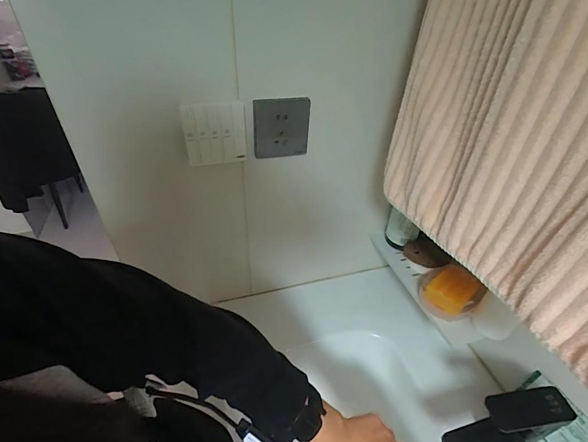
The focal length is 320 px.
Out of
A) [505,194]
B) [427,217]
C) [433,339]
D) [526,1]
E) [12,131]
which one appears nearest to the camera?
[526,1]

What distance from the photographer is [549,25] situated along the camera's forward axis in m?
0.247

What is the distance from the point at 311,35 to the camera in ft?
1.236

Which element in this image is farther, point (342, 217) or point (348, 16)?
point (342, 217)

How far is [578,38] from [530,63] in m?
0.032

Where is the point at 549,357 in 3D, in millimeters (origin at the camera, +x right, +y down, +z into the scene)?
(393, 210, 496)

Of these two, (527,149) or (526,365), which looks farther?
(526,365)

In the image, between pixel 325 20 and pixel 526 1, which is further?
pixel 325 20

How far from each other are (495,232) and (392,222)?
0.331 m

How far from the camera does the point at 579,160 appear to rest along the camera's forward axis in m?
0.255

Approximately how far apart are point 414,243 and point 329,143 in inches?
10.98

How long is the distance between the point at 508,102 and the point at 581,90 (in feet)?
0.162

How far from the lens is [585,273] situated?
248 mm

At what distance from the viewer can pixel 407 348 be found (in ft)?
2.095

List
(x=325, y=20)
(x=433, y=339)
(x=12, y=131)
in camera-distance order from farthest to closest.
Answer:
1. (x=12, y=131)
2. (x=433, y=339)
3. (x=325, y=20)

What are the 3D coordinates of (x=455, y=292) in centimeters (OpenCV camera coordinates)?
(26.9, 11.9, 53.8)

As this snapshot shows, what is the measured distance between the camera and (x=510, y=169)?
298 mm

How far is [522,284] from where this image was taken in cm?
29.2

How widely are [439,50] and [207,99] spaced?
281mm

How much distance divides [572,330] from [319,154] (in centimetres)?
39.0

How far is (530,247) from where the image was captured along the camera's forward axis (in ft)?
0.966

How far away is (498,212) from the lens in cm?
31.9

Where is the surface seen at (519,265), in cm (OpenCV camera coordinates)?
(21.2, 4.1, 30.3)
